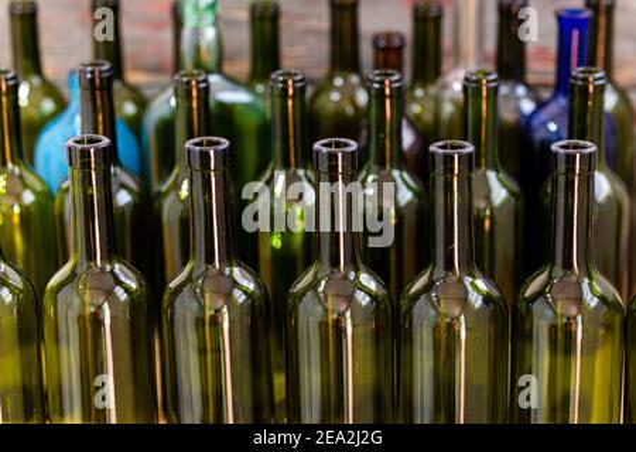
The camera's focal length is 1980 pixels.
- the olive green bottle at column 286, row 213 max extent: 0.28 metres
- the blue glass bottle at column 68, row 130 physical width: 0.10 metres
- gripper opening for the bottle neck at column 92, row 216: 0.03 metres
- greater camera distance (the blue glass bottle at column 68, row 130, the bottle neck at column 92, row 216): the blue glass bottle
